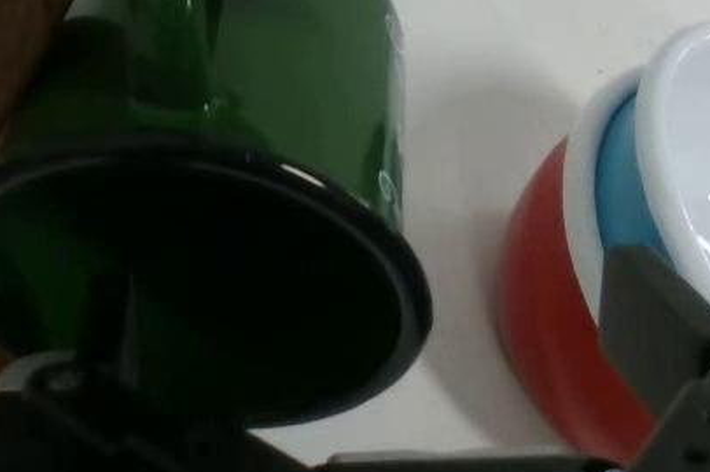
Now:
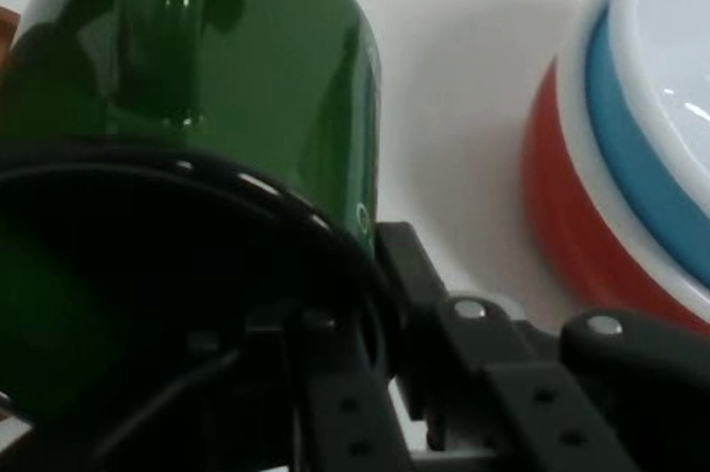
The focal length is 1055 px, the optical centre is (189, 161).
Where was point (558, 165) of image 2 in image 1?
[550, 258]
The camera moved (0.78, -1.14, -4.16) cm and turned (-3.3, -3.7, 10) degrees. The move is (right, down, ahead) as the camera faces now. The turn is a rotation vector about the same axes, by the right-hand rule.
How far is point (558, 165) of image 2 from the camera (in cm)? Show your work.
Match in image 1: (550, 258)
Lens distortion: small
With the camera's turn undone = (550, 258) rotated by (3.3, 3.7, -10) degrees = (633, 127)
Disparity in x = 633 - 558 = 75 px
Pixels from centre = 633 - 189 = 444 px
Depth = (focal length * move right - pixels from centre * move ahead) / disparity = (1055 * 0.78 - 444 * (-4.16)) / 75 = (822.9 - (-1847.04)) / 75 = 2669.94 / 75 = 35.6 cm
